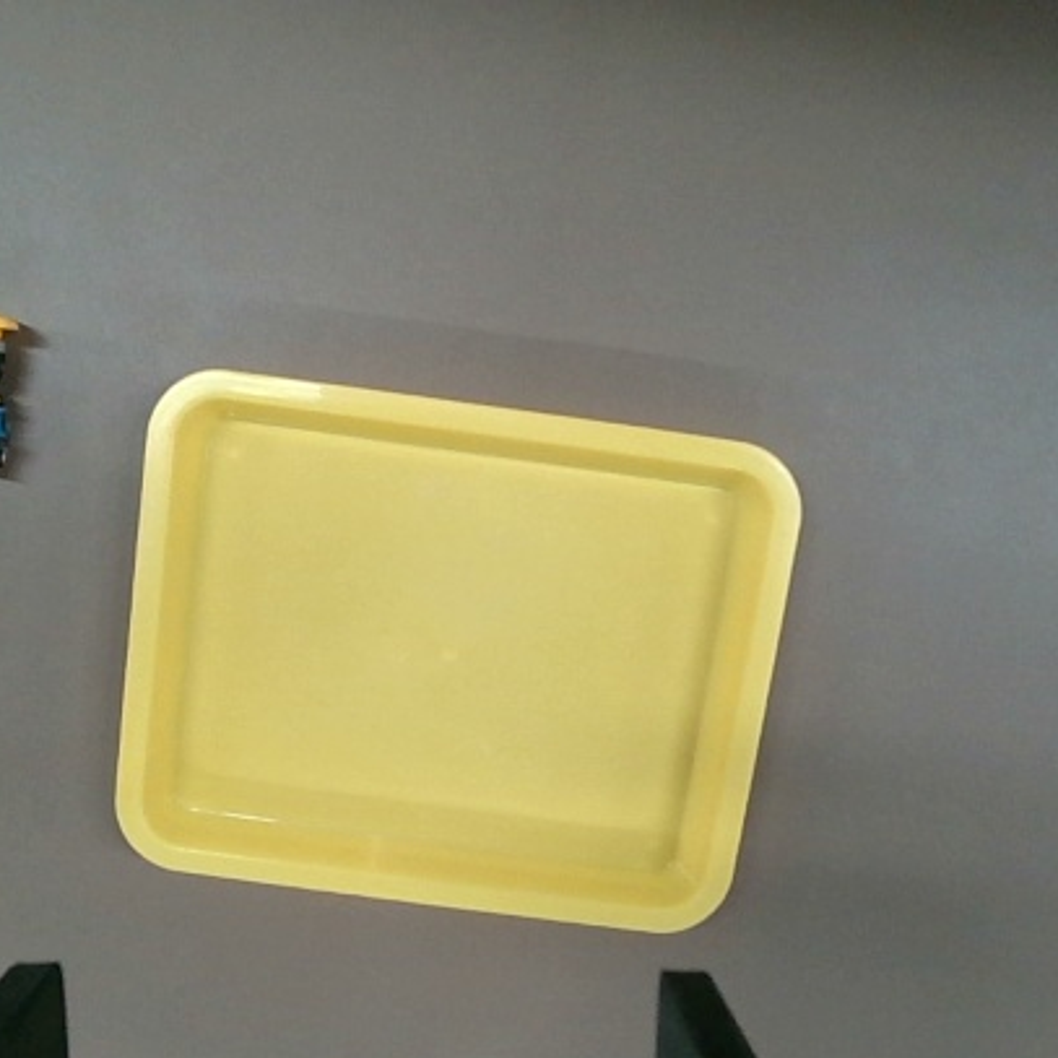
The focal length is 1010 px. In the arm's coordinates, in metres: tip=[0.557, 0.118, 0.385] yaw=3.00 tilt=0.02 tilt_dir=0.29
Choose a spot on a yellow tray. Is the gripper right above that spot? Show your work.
Yellow tray: pixel (453, 643)
Spot straight below the gripper: (426, 649)
Gap right in the picture ≈ 0.015 m
Gap up in the picture ≈ 0.003 m
Picture right, in the arm's axes = (cos(yaw), sin(yaw)) = (cos(3.00), sin(3.00)) = (-0.990, 0.141)
Picture up, in the arm's axes = (-sin(yaw), cos(yaw)) = (-0.141, -0.990)
Move = gap right × picture right + gap up × picture up = 0.015 × (-0.990, 0.141) + 0.003 × (-0.141, -0.990) = (-0.015, -0.001) m
Goal = tip + move = (0.557, 0.118) + (-0.015, -0.001) = (0.542, 0.117) m
Distance to move = √((-0.015)² + (-0.001)²) = 0.015 m
Lined up (within 0.02 m)? 0.015 < 0.02, so yes
